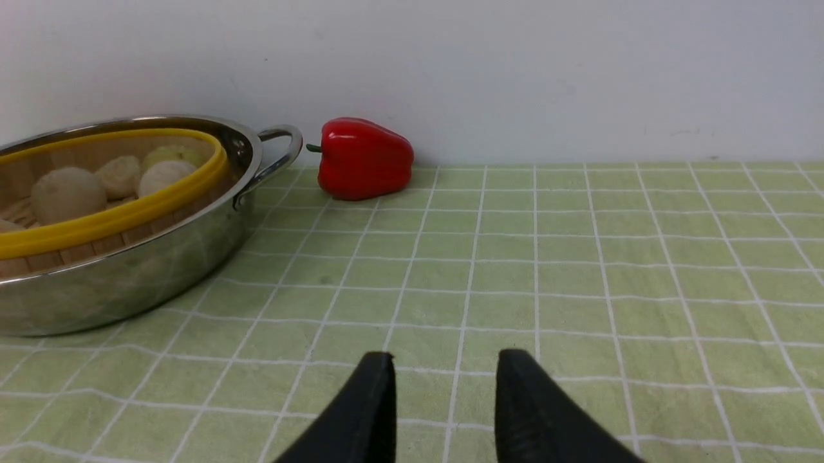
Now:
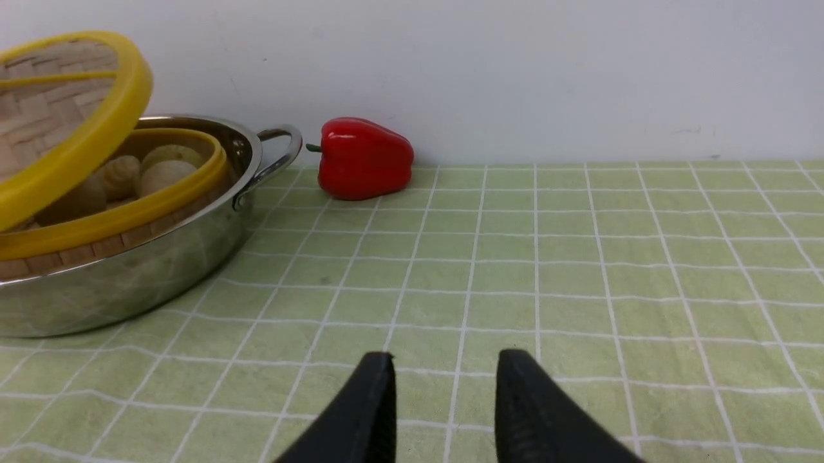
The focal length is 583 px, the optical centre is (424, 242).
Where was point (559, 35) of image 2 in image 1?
[558, 35]
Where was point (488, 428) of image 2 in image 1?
[488, 427]
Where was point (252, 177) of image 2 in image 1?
[253, 177]
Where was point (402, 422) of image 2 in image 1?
[401, 421]
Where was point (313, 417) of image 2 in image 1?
[313, 416]
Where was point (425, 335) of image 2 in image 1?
[425, 334]
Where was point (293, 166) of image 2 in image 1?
[294, 166]
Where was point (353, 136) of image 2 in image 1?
[353, 136]
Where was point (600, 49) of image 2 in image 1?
[599, 50]
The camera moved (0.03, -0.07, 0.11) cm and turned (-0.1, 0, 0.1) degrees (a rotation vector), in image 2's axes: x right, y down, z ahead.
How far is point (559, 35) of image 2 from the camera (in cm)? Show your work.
Same point in image 1: (558, 35)
Lens distortion: small
With the camera's turn undone = (558, 35) rotated by (0.1, 0, -0.1) degrees = (558, 34)
Shift in x = 558 − 559 = -1 px, too small to triangulate
Depth by eye ≈ 50.9 cm
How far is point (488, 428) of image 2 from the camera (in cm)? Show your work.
Same point in image 1: (488, 427)
Lens distortion: small
With the camera's turn undone = (488, 427) rotated by (0.1, 0, -0.1) degrees = (488, 426)
Shift in y = 426 − 428 = -2 px, too small to triangulate
Depth by eye ≈ 31.1 cm
